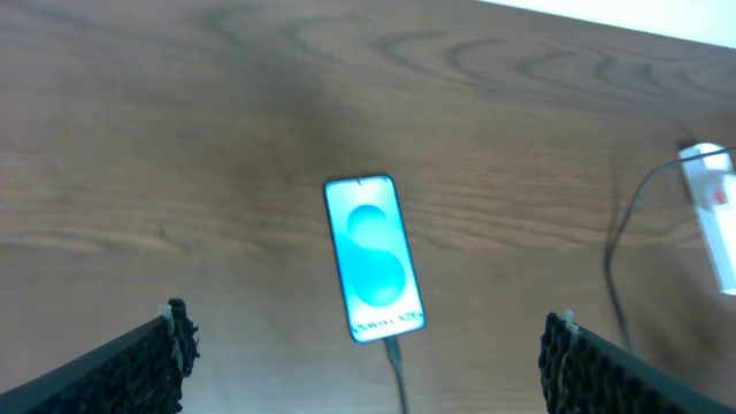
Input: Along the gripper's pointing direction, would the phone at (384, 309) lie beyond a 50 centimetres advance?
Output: nope
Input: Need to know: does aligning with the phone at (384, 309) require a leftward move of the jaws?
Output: nope
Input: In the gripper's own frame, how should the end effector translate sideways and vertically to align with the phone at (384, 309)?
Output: right 1.3 centimetres / down 17.3 centimetres
